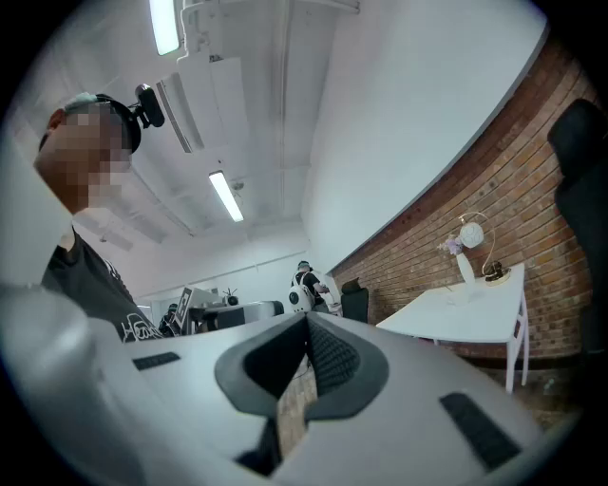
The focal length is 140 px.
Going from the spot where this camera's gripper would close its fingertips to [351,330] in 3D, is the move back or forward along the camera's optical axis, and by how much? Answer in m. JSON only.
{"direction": "back", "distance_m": 0.031}

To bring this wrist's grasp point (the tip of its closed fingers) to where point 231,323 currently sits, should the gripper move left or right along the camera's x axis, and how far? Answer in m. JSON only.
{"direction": "left", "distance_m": 0.080}

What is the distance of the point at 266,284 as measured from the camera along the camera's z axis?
3.21 metres

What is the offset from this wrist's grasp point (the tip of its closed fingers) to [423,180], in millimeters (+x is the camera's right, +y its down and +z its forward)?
(756, -454, 618)

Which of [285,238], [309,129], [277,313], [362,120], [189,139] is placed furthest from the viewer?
[285,238]

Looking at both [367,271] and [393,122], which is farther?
[367,271]

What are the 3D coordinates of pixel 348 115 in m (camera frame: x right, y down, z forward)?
(0.413, -1.258, 1.100)

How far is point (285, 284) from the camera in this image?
10.682 feet

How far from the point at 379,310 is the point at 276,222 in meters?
3.12

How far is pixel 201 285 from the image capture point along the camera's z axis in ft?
9.87

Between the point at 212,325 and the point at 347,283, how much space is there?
1.90m

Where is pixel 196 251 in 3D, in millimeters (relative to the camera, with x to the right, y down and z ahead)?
(-2906, 204, 3258)

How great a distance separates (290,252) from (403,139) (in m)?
3.16

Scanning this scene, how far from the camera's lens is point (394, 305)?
1.45m

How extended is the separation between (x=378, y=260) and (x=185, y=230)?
13.623ft

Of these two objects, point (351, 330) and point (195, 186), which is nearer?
point (351, 330)

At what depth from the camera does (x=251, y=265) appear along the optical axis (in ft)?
10.92

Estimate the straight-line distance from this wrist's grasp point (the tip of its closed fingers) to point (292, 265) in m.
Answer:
3.40

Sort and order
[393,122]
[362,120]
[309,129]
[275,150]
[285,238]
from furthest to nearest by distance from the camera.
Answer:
[285,238] → [275,150] → [309,129] → [362,120] → [393,122]

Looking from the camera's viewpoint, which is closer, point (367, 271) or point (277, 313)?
point (277, 313)

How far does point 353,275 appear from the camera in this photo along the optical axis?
2.30m

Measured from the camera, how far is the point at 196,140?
1213 millimetres

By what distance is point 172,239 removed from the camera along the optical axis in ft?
10.61

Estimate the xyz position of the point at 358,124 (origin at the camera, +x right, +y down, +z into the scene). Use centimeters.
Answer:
(47.8, -108.1, 104.4)

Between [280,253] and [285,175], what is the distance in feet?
6.11

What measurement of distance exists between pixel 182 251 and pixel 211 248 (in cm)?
90.2

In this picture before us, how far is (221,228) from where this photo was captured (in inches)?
140.30
